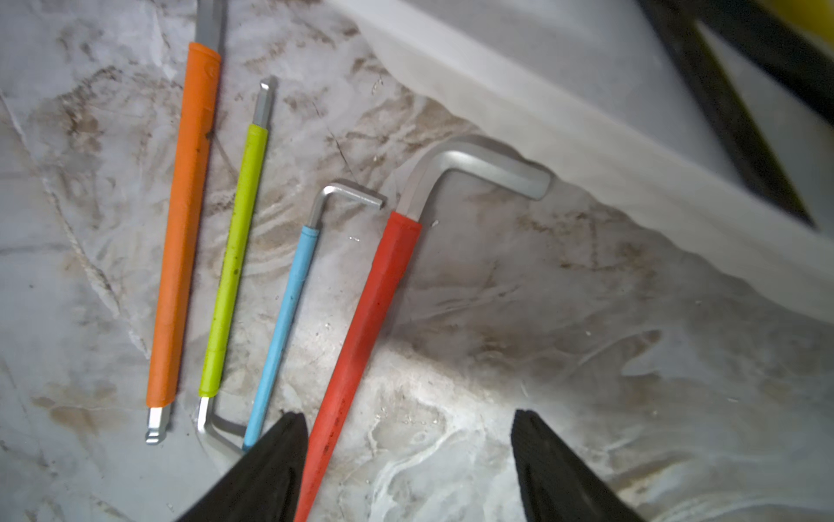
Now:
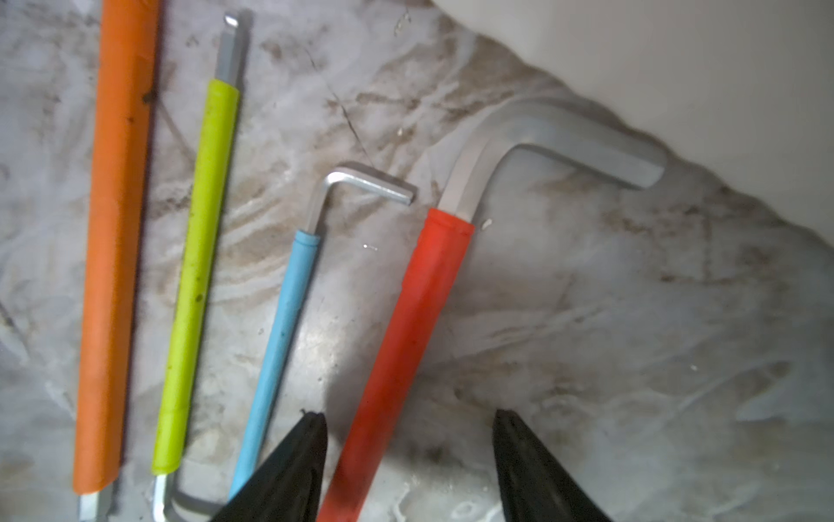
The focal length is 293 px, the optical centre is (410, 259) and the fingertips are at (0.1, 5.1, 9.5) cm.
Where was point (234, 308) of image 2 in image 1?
[259, 280]
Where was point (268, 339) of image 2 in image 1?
[282, 303]
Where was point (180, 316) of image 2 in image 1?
[223, 284]
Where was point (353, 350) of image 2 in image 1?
[341, 313]
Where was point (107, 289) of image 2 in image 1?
[176, 265]
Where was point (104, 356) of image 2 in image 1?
[172, 311]
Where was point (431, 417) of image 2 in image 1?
[395, 364]
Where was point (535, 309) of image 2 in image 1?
[470, 286]
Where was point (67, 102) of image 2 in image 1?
[156, 136]
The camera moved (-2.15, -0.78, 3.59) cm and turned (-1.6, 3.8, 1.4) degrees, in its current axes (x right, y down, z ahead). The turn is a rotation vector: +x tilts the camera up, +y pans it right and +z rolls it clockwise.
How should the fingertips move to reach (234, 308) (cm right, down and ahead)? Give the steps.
Same point in image 1: (259, 280)
Lens distortion: small, but non-square pixels can throw off triangulation
Depth: about 9.9 cm
Right of the camera: about -5.9 cm
Down from the camera: about 1.5 cm
From the fingertips = (right, down, depth) - fingertips = (-5.9, 1.5, 9.9) - (0.1, 5.1, 9.5) = (-6.0, -3.6, 0.4) cm
Between the fingers? no
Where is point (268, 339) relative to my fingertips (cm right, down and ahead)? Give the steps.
Same point in image 1: (282, 303)
Lens distortion: small
Corrected for the turn = (282, 303) rotated by (1.6, -3.8, -1.4) degrees = (260, 299)
Shift in y = 299 - 339 = -40 px
Pixels from centre = 299 - 259 = 40 px
Depth = (focal length * move down - pixels from centre * move ahead) / shift = (293 * (-0.78) - 40 * 3.59) / (-40) = (-228.54 - 143.6) / (-40) = -372.14 / (-40) = 9.3 cm
Right of the camera = (x - centre x) * depth / focal length = (268 - 410) * 9.3 / 293 = -4.5 cm
Down from the camera = (y - centre y) * depth / focal length = (339 - 259) * 9.3 / 293 = 2.5 cm
From the fingertips = (right, down, depth) - fingertips = (-4.5, 2.5, 9.3) - (0.1, 5.1, 9.5) = (-4.6, -2.6, -0.2) cm
Between the fingers? no
